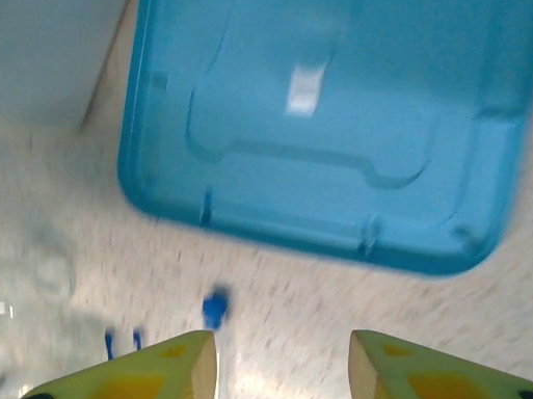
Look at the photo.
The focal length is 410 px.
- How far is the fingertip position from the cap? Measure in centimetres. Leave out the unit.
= 18.0
